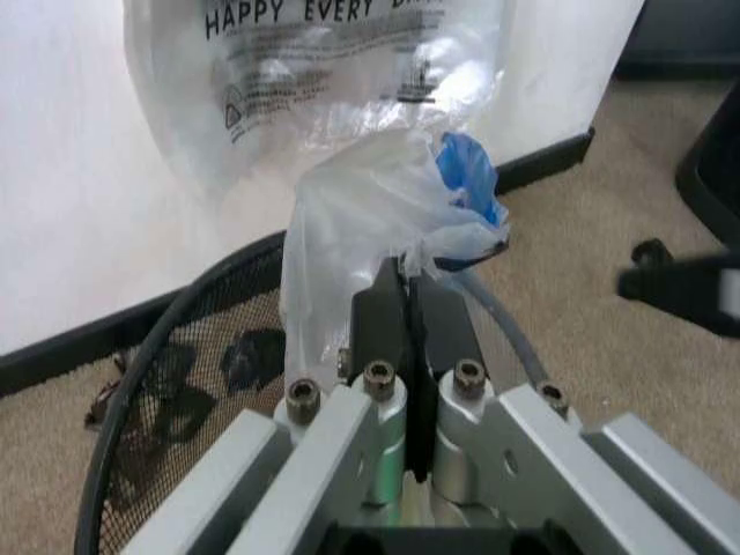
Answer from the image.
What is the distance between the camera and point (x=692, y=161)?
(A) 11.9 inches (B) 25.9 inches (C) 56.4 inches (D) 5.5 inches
(B)
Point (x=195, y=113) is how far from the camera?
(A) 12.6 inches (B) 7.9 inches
(A)
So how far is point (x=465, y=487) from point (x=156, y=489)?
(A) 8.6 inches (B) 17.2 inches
(B)
